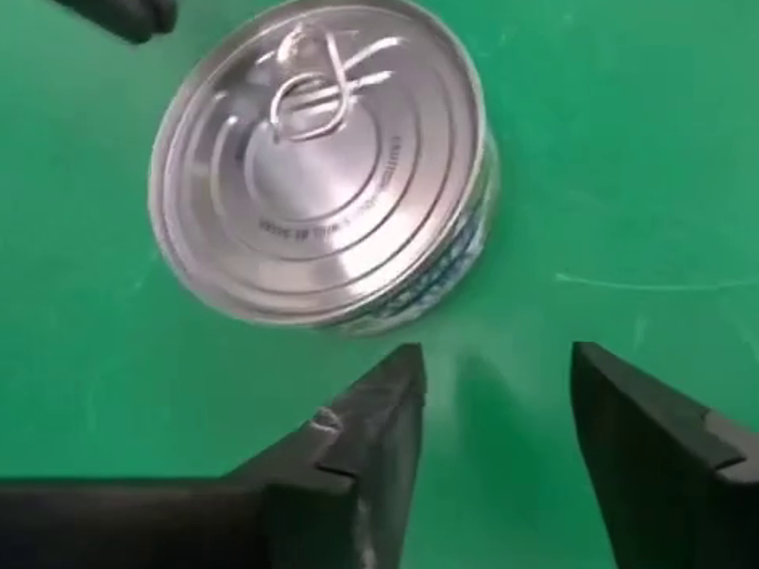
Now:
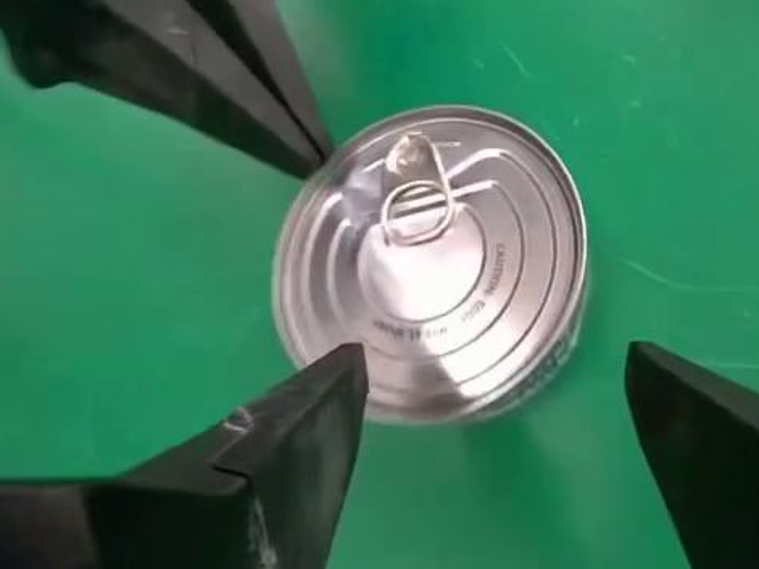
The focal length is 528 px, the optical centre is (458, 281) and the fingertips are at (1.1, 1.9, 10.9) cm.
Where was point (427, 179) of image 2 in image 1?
[321, 71]
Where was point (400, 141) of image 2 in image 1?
[294, 30]
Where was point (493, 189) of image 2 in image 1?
[391, 80]
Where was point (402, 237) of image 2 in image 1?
[292, 133]
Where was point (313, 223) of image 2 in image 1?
[197, 119]
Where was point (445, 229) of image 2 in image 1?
[339, 123]
